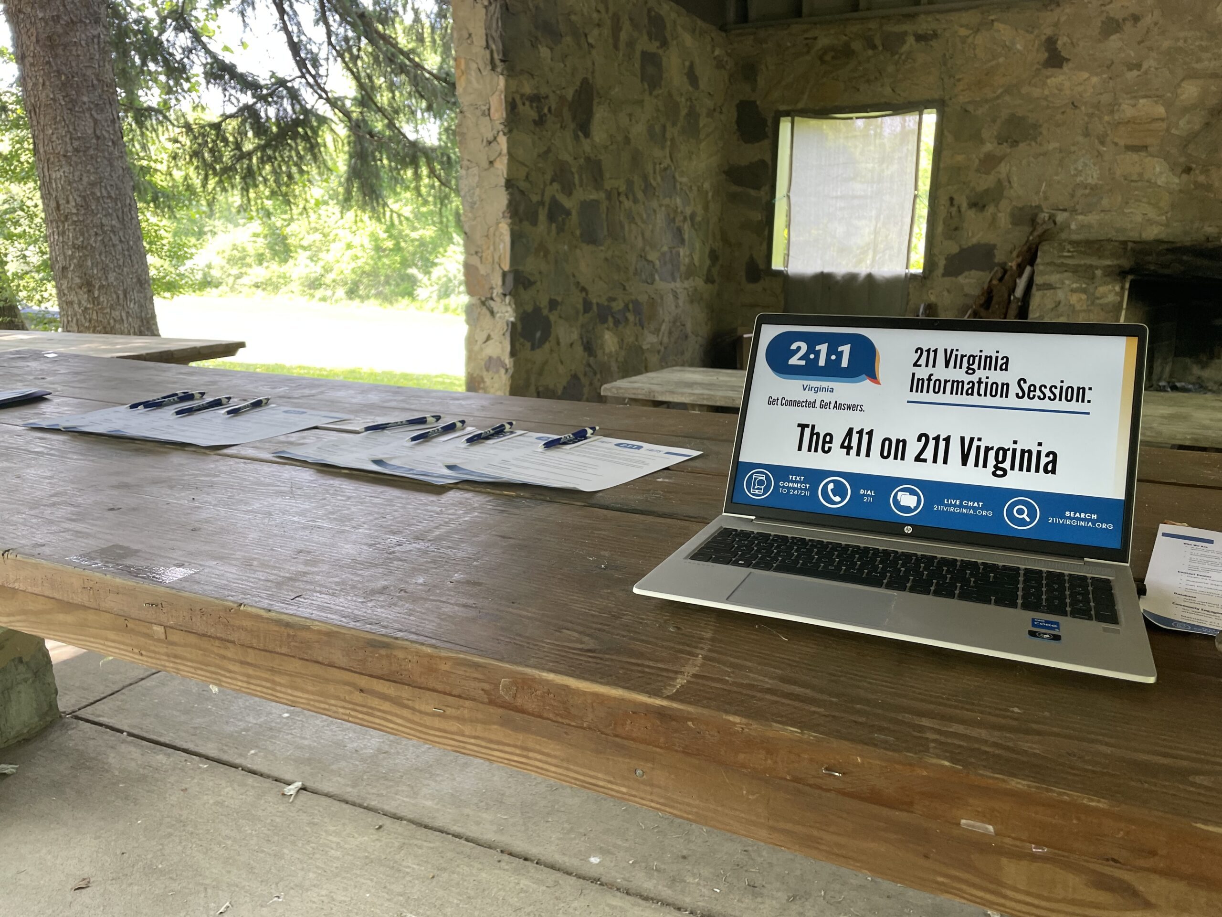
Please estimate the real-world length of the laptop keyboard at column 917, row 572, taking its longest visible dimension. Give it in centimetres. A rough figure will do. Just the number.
33
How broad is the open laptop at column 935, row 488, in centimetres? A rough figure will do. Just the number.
34
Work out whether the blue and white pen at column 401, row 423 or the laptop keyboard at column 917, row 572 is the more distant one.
blue and white pen
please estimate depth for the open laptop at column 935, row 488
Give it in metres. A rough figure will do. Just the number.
1.01
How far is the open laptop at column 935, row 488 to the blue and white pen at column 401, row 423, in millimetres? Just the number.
780
